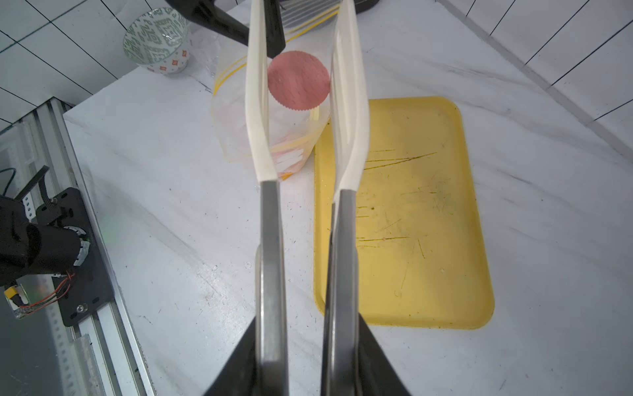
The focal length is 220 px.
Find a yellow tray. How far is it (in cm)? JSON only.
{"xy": [423, 264], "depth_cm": 29.6}
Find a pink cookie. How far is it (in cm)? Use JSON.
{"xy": [306, 95], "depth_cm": 13.2}
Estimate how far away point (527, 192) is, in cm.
30.9
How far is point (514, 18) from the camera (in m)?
0.355
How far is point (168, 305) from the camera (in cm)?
31.6
